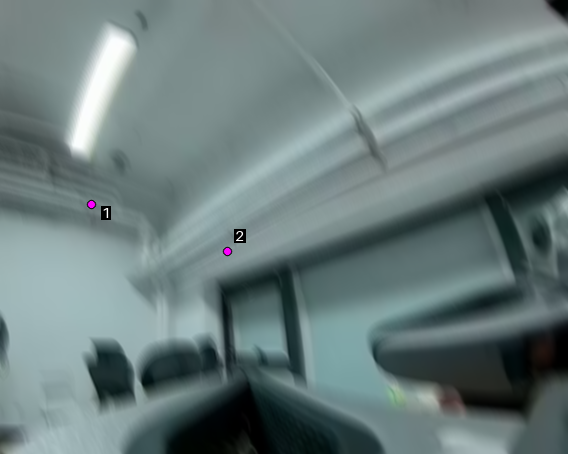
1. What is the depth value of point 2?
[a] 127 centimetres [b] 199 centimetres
[b] 199 centimetres
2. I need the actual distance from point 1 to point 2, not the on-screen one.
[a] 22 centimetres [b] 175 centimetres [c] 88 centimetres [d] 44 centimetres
[b] 175 centimetres
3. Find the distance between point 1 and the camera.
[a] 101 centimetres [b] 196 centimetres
[b] 196 centimetres
